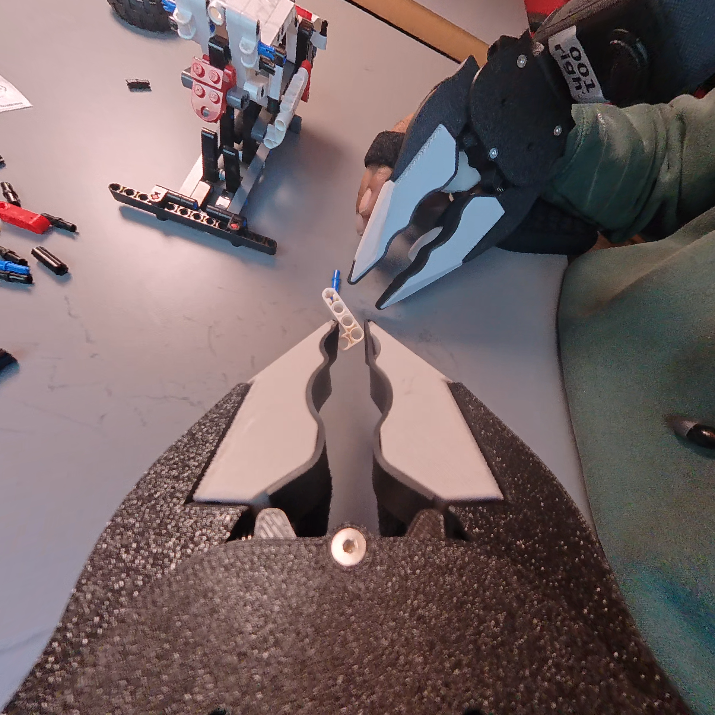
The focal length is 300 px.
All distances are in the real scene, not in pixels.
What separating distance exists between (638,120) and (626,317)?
0.22 metres

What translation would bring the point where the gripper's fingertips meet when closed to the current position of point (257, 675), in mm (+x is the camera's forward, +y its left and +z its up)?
(-114, 13, -56)

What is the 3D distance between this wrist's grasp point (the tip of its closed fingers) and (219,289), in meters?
0.10

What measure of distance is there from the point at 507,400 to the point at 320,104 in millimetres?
343

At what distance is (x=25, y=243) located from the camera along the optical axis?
0.17 m

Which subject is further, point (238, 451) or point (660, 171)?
point (660, 171)

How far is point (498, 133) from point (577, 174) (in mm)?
181

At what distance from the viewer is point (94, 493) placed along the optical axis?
0.13 metres

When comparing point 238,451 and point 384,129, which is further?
point 384,129

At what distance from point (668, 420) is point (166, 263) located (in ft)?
1.06

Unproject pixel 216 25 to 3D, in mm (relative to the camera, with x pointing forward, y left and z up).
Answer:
(157, 74, 174)

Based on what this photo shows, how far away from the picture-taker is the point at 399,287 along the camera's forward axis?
0.20 meters

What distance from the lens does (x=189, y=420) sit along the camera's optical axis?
0.504ft

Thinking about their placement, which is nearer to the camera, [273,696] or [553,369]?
[273,696]

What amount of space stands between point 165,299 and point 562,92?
0.26 metres

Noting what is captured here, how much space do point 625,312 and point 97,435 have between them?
0.34 meters

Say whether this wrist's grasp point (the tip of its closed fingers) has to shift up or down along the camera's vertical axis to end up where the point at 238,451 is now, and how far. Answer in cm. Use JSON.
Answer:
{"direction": "down", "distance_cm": 3.7}

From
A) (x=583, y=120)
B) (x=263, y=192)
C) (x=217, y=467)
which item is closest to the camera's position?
(x=217, y=467)

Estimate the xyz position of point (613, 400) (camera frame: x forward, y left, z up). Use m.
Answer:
(0.207, -0.176, -0.030)

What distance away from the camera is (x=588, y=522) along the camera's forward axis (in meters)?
0.20

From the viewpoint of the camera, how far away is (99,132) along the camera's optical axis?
213 mm

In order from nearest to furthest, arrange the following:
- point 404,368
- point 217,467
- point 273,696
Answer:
1. point 273,696
2. point 217,467
3. point 404,368

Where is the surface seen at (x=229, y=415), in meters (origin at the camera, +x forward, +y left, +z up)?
(0.084, 0.036, -0.016)

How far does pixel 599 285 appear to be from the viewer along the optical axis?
26.4cm

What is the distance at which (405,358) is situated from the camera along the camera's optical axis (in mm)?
109

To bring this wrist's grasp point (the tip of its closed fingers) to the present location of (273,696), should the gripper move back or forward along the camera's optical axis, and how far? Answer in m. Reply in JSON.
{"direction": "back", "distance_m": 0.115}

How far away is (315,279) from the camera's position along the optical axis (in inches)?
8.52
